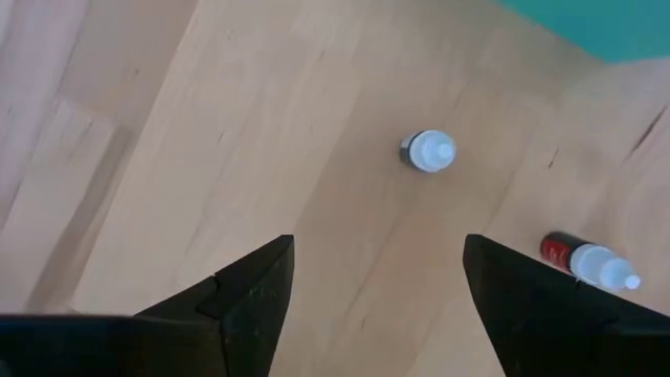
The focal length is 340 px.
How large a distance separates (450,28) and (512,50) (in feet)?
0.112

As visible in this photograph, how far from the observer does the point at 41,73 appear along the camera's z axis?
6.50 inches

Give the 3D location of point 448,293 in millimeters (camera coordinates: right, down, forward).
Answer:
(61, 57, 188)

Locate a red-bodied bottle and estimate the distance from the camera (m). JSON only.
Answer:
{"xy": [588, 261], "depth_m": 0.157}

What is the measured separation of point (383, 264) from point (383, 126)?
74 millimetres

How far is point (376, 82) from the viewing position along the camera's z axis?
172 mm

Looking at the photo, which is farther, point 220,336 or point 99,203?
point 99,203

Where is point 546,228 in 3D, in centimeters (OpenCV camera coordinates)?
(11.5, 2.0, 18.6)

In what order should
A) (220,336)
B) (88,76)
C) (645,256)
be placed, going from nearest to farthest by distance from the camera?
(220,336) < (88,76) < (645,256)

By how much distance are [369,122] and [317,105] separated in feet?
0.090

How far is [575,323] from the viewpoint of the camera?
0.063m

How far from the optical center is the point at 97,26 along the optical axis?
164 mm

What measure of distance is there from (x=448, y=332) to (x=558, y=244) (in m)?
0.076

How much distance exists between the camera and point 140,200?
0.175m

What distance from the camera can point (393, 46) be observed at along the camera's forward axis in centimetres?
17.0

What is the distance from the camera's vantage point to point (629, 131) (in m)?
0.181

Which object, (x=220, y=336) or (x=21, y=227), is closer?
(x=220, y=336)

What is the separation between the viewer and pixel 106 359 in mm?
40
